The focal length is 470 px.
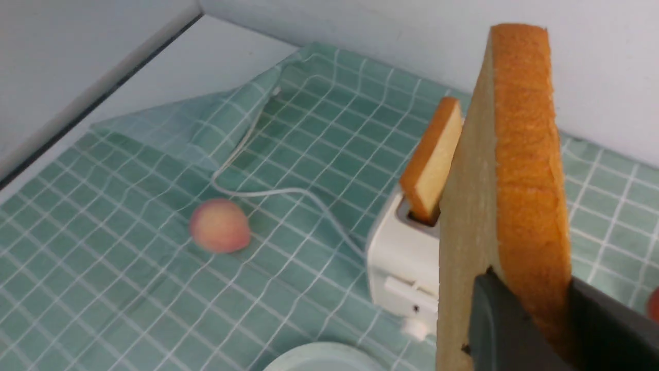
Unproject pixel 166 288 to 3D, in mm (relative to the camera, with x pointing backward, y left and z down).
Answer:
(-657, 242, 132)

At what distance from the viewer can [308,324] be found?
592 millimetres

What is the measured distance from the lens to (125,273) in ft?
2.237

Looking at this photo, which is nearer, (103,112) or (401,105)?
(401,105)

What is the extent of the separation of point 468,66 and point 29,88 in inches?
31.07

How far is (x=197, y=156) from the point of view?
0.777m

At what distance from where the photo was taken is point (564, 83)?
655 millimetres

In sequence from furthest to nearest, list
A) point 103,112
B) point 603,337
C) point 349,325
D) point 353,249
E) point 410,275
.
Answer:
point 103,112 → point 353,249 → point 349,325 → point 410,275 → point 603,337

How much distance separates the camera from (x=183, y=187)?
29.96 inches

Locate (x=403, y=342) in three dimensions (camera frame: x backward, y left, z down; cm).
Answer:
(-56.0, -7.7, 17.8)

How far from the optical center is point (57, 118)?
924mm

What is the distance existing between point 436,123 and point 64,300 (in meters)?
0.577

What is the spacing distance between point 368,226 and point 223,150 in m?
0.261

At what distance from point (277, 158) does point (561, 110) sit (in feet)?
1.446

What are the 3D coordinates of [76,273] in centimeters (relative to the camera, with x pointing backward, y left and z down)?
(-69.5, 38.8, 11.8)

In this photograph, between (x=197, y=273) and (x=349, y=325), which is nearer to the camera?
(x=349, y=325)

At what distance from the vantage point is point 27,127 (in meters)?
0.886

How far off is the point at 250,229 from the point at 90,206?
28.7cm

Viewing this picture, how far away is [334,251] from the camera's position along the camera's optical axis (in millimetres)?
649

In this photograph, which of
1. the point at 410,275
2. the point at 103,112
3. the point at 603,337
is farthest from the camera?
the point at 103,112

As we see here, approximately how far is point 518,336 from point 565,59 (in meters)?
0.636

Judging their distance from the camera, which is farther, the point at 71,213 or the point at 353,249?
the point at 71,213

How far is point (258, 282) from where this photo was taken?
2.098 ft
